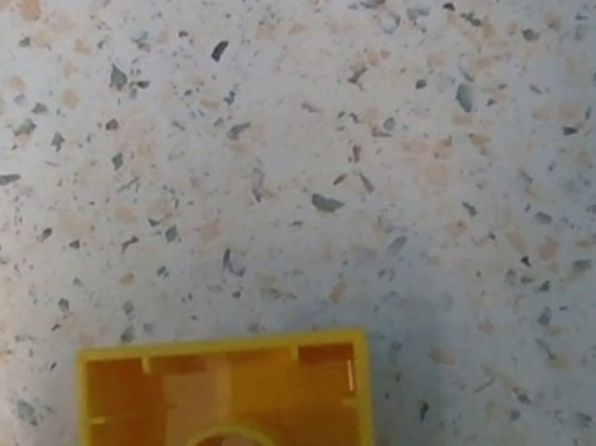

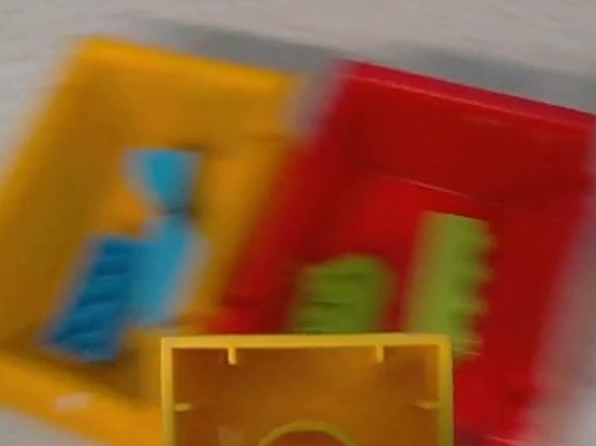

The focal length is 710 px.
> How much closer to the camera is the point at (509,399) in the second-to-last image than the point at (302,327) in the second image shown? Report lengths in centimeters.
22.0 cm
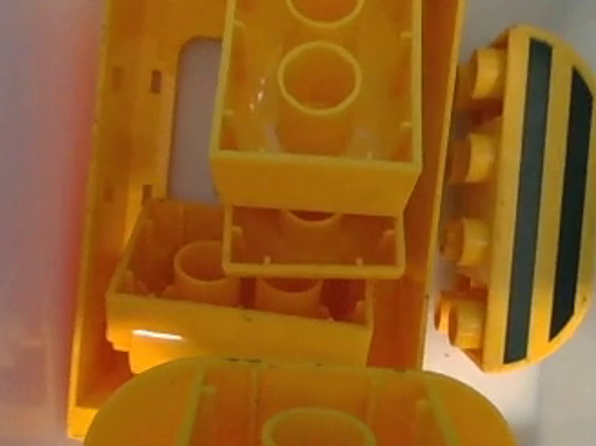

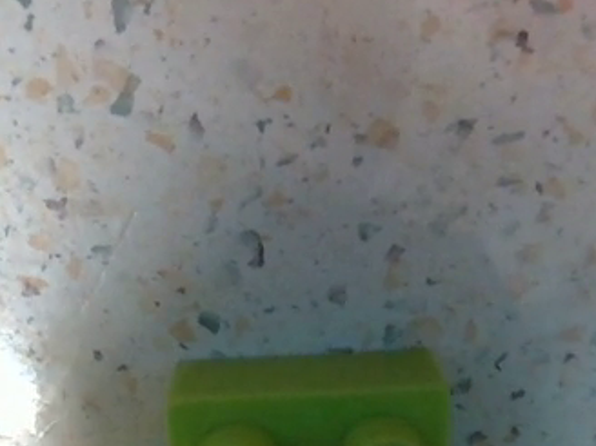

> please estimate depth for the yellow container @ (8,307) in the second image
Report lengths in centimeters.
33.5 cm
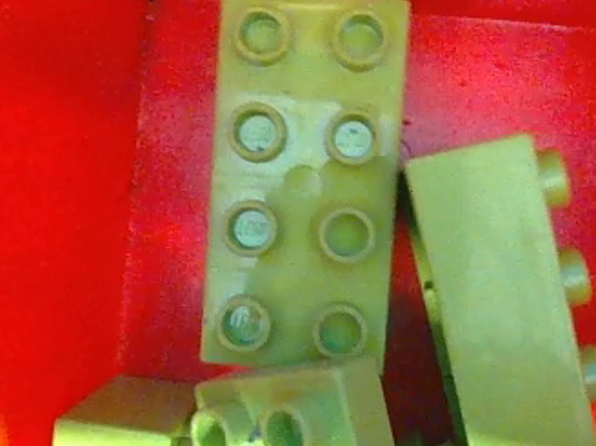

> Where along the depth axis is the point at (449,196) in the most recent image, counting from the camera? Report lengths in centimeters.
10.7 cm
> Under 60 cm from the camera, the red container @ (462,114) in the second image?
yes
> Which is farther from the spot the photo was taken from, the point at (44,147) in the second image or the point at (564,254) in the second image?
the point at (44,147) in the second image
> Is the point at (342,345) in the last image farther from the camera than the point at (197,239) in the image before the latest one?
yes
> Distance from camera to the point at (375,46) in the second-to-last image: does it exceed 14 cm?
no
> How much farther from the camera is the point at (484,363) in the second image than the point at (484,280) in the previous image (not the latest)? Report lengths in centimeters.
23.7 cm
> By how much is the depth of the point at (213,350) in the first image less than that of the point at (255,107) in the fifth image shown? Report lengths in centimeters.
3.0 cm
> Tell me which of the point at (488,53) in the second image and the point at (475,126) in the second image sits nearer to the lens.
the point at (475,126) in the second image
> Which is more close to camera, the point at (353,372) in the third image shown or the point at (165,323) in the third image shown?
the point at (353,372) in the third image shown
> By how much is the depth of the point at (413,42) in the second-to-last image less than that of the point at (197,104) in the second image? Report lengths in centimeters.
28.0 cm
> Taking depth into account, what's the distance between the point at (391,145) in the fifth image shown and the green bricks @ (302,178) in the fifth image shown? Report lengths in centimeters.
1.5 cm
